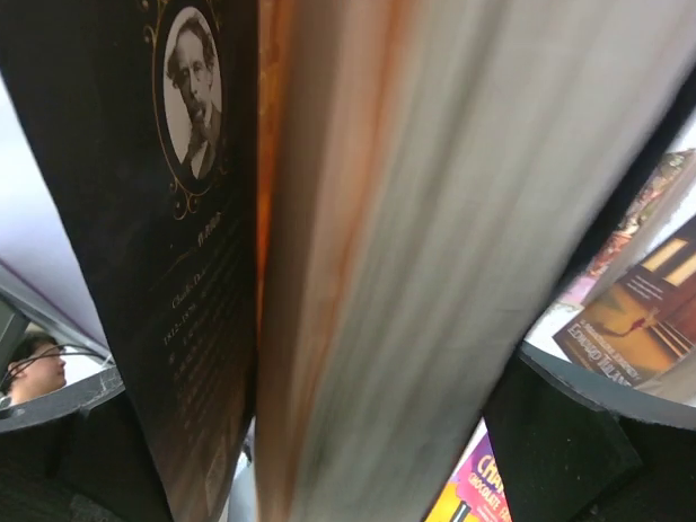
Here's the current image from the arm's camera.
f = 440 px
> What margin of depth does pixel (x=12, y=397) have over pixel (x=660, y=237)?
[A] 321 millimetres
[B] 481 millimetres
A
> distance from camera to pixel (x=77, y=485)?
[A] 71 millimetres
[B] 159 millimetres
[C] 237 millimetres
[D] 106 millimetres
A
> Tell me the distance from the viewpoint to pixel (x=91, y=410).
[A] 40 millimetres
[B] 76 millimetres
B
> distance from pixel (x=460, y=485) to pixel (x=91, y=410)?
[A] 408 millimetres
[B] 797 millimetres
A
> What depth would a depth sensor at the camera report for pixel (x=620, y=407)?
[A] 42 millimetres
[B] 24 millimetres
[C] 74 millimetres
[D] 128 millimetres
C
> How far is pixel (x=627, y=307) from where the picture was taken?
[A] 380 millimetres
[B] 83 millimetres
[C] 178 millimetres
A
